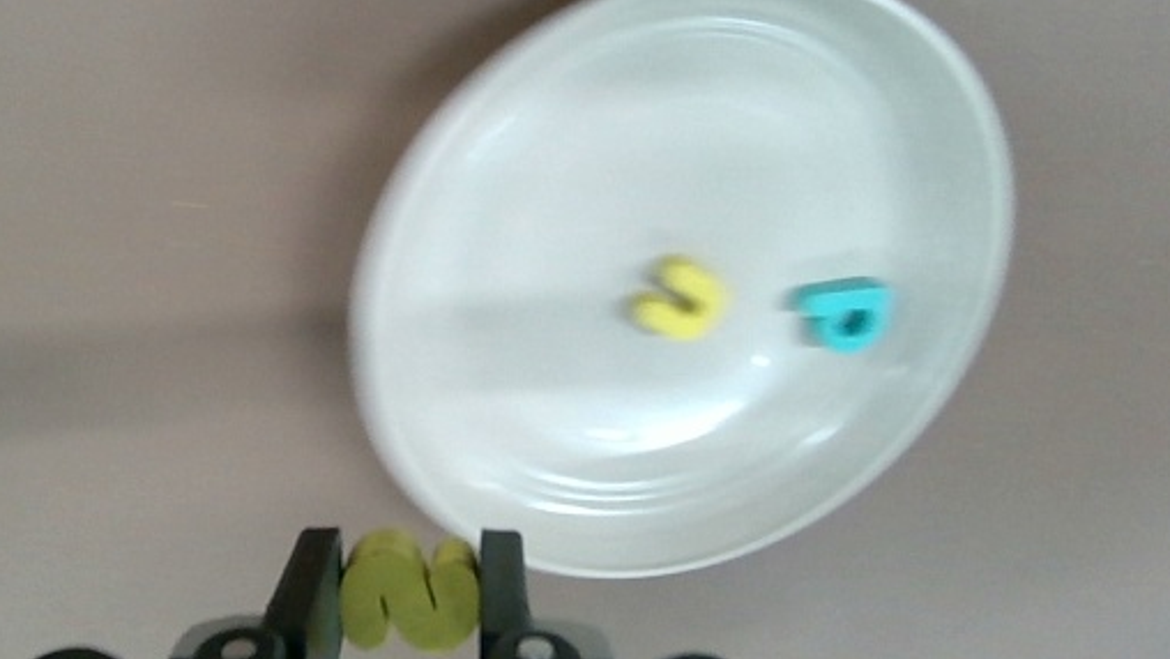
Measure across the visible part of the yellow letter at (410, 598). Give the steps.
True size: about 1.8 cm
Endpoints: (408, 644), (414, 541)
Size in the image = sqrt((414 - 408)^2 + (644 - 541)^2) = 103 px
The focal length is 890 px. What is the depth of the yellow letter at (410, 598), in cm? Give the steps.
Distance from the camera = focal length * true size / size in the image = 890 * 1.8 / 103 = 15.6 cm
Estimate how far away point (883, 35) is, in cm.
24.1
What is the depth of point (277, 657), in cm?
11.7
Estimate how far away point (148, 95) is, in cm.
22.6
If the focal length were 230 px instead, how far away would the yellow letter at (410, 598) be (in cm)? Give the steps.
Distance from the camera = focal length * true size / size in the image = 230 * 1.8 / 103 = 4.0 cm
